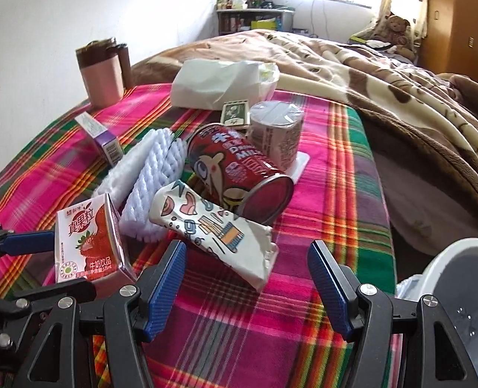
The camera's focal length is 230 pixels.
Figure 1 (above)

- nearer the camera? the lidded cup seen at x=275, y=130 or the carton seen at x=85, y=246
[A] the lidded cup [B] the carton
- [B]
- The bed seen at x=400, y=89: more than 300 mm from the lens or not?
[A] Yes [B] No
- [A]
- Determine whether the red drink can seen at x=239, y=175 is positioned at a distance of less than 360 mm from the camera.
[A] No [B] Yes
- [B]
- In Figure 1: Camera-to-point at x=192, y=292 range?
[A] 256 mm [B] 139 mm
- [B]
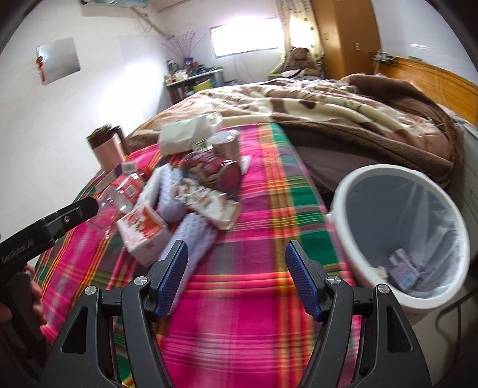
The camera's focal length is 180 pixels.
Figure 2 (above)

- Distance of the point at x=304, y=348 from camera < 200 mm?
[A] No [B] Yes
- [B]
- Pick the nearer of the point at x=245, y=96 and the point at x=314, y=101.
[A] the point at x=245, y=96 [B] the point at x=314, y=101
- [B]
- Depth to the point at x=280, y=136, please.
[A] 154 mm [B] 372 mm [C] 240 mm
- [B]
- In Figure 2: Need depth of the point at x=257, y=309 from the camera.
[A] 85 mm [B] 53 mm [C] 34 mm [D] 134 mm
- [D]
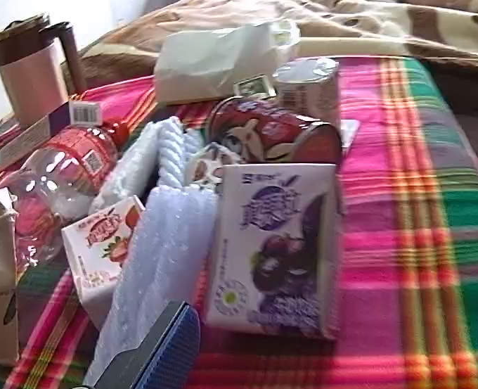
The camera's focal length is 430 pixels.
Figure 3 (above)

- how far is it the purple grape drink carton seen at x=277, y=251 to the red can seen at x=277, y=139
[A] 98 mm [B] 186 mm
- [A]
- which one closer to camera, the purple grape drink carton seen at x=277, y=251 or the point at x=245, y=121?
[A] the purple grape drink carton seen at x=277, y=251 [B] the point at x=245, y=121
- [A]
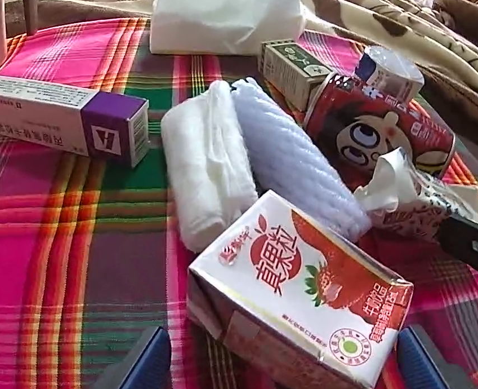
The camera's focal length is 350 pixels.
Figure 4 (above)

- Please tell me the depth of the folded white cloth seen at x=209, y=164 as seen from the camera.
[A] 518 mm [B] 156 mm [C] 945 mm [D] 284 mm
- [B]
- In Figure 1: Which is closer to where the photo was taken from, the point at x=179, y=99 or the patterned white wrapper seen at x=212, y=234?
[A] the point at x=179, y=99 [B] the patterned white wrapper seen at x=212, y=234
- [B]
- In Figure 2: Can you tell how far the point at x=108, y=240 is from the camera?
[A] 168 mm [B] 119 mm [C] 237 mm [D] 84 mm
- [C]
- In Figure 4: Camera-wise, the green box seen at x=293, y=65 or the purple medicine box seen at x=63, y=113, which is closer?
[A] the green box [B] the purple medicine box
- [B]
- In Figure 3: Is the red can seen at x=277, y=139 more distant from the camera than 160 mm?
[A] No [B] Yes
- [B]
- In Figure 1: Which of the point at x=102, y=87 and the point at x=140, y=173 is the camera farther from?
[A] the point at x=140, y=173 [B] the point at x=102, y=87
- [B]
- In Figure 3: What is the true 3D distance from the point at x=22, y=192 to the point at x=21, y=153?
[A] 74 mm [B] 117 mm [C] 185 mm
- [B]
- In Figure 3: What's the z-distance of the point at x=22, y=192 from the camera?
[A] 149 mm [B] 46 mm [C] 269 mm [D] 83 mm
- [C]
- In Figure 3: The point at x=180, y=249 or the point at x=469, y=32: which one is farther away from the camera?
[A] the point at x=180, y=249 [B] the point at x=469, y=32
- [B]
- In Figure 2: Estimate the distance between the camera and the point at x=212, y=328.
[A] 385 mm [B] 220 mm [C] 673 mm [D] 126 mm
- [D]
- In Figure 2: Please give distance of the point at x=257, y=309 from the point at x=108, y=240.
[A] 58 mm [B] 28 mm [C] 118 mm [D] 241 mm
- [D]
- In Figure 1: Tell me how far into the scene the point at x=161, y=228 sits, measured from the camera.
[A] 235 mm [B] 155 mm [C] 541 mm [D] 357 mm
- [B]
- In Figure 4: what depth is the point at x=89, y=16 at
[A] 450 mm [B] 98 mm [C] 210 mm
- [A]
